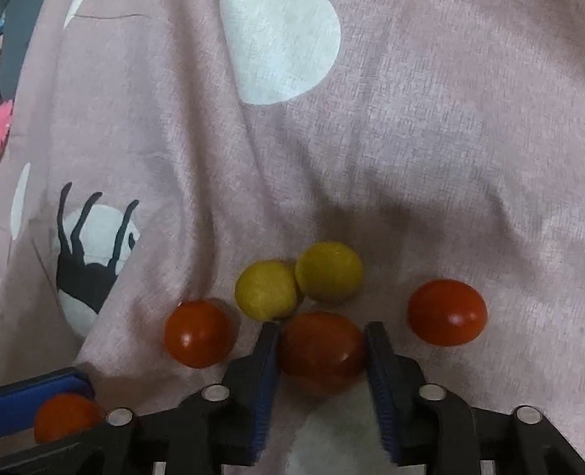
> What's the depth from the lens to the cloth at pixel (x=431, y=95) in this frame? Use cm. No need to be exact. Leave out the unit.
11
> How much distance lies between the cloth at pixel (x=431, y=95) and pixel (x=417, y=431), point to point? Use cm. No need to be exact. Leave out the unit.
12
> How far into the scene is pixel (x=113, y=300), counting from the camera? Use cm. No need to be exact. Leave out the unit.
12
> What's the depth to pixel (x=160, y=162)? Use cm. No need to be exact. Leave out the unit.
14
